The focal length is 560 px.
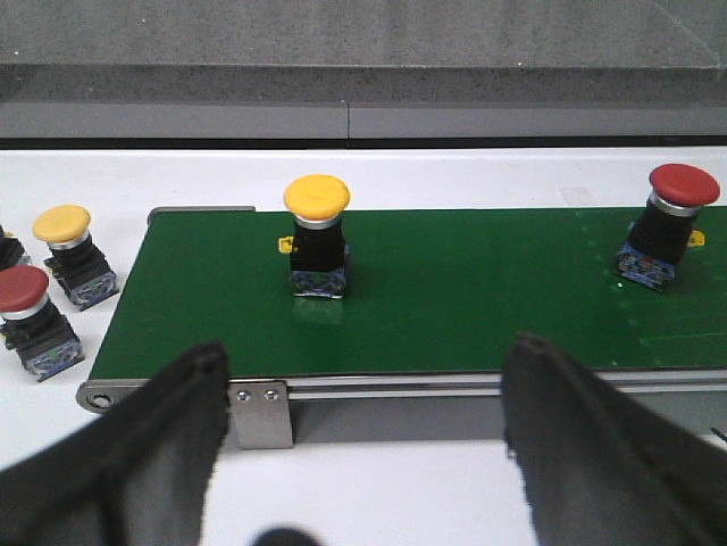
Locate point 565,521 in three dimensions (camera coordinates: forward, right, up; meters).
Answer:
(0.089, 0.032, -0.043)

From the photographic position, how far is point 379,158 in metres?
0.600

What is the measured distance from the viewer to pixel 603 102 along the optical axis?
0.582 meters

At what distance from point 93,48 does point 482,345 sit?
488 mm

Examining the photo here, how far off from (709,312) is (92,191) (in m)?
0.528

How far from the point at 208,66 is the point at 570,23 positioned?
402mm

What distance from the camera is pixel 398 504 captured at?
1.078 ft

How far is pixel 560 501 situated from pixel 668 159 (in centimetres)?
60.5

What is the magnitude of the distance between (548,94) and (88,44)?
47.0 centimetres

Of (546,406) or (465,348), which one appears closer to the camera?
(546,406)

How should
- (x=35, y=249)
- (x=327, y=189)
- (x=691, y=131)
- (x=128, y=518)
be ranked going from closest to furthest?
1. (x=128, y=518)
2. (x=327, y=189)
3. (x=35, y=249)
4. (x=691, y=131)

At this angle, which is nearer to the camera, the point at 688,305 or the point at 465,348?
the point at 465,348

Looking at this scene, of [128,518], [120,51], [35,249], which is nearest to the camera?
[128,518]

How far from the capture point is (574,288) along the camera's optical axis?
366 millimetres

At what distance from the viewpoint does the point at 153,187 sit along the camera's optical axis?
21.82 inches

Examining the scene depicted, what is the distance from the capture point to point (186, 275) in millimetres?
370

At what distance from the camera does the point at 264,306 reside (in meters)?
0.351

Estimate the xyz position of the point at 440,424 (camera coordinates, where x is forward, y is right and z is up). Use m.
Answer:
(0.367, 0.050, -0.116)

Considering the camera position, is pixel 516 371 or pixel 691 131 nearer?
pixel 516 371

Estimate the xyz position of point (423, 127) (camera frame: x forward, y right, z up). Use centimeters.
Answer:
(60.6, 6.4, 13.0)

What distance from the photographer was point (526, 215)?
42.1cm

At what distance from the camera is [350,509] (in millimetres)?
326

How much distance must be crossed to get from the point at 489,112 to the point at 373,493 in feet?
1.343
